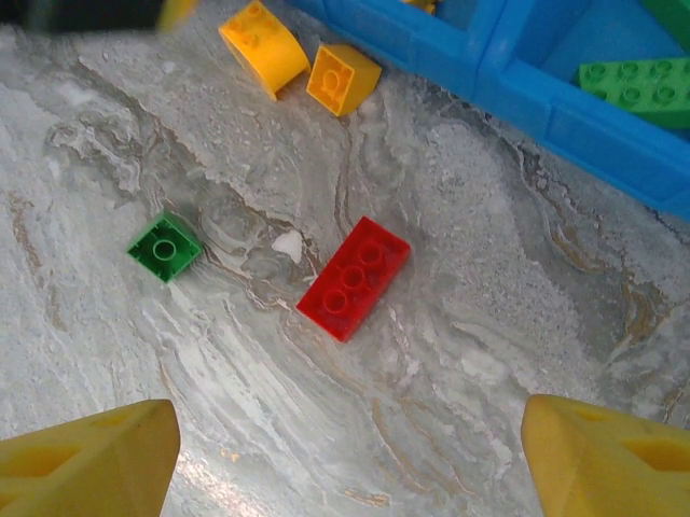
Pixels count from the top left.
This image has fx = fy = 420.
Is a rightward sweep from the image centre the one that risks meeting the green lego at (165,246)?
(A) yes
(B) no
B

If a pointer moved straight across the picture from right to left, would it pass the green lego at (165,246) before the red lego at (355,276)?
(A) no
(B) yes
A

